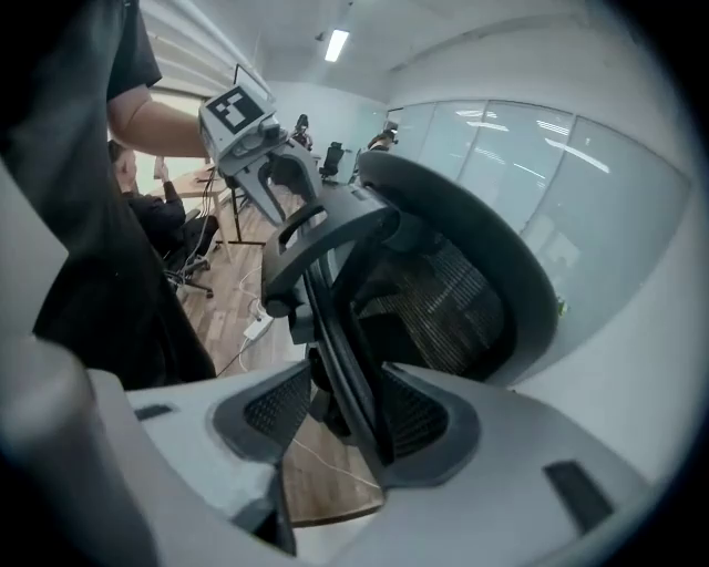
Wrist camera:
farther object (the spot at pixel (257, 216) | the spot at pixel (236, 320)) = the spot at pixel (257, 216)
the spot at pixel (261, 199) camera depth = 19 cm
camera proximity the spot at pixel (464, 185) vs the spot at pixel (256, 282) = the spot at pixel (256, 282)
